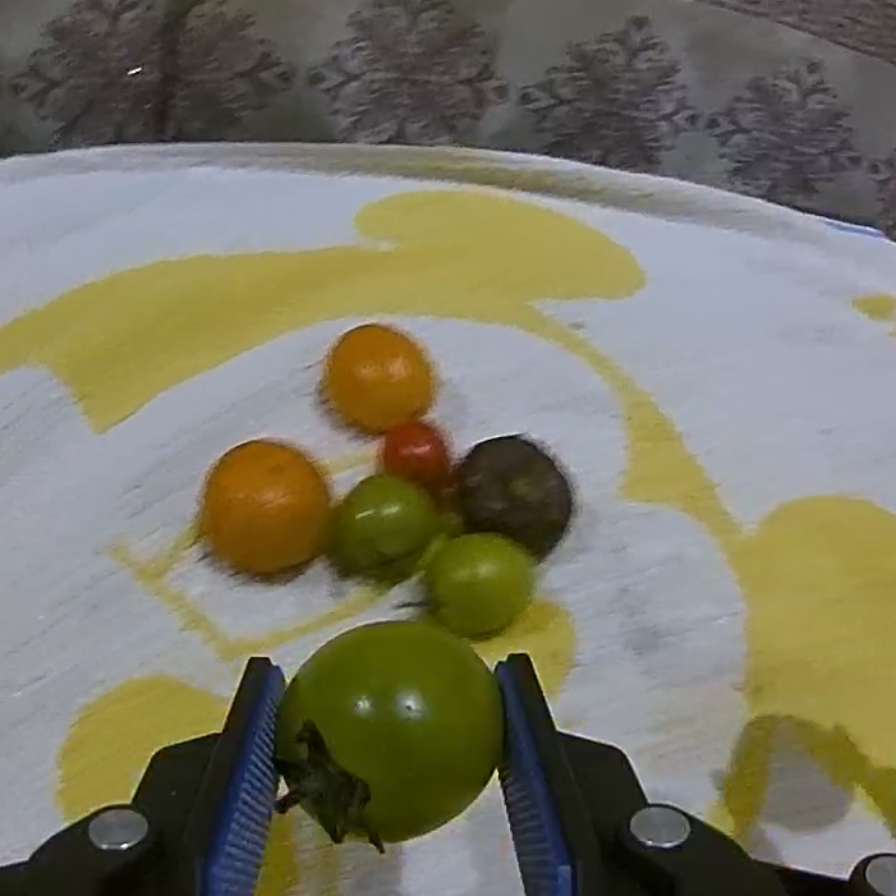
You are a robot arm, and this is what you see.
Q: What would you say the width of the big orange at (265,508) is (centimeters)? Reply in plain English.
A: In reality, the big orange at (265,508) is 3.6 cm wide.
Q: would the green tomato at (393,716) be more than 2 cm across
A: yep
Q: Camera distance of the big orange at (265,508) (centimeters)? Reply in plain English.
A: Measured from the camera, the big orange at (265,508) is 21.4 cm away.
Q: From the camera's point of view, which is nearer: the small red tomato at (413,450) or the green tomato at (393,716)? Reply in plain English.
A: Between the small red tomato at (413,450) and the green tomato at (393,716), the one closer to the camera is the green tomato.
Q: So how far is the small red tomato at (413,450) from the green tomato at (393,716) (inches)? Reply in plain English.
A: The small red tomato at (413,450) and the green tomato at (393,716) are 6.0 in apart.
